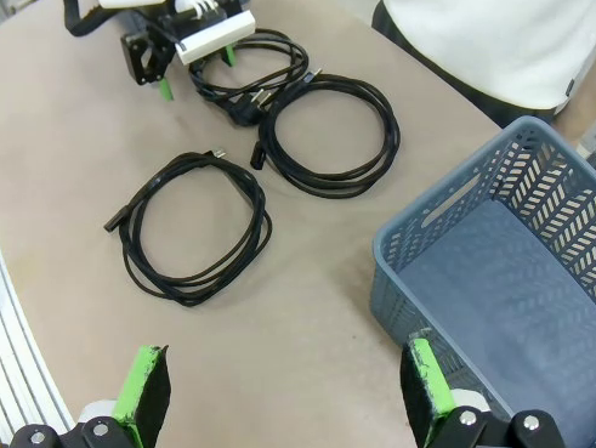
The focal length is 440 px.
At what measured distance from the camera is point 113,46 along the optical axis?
619 millimetres

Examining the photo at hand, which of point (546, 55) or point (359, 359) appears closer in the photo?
point (359, 359)

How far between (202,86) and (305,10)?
0.764 ft

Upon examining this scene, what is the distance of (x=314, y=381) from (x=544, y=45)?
1.566 ft

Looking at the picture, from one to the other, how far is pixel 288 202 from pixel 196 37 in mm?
198

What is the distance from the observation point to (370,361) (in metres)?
0.393

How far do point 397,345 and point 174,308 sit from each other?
22.1cm

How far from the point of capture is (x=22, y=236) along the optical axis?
0.465m

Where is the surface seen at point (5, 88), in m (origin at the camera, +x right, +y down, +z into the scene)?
(-0.486, -0.230, 0.596)

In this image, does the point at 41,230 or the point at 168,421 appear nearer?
the point at 168,421

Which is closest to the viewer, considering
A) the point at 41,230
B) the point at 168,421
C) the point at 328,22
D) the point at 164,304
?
the point at 168,421

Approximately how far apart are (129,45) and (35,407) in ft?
1.608

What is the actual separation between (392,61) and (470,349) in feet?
1.290

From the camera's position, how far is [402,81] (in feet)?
1.826

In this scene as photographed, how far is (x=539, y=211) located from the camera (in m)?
0.418

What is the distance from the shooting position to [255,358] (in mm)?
397

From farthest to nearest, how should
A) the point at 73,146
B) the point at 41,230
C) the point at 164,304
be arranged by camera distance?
the point at 73,146
the point at 41,230
the point at 164,304

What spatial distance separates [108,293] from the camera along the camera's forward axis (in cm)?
43.0

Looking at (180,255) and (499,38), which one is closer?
(180,255)

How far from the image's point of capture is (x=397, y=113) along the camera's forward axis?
530mm

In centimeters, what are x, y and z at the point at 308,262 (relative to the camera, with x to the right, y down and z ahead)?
(1.1, 3.9, 44.1)

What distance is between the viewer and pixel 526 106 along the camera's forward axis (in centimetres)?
53.9

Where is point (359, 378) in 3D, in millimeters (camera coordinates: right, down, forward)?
(58, 141, 386)
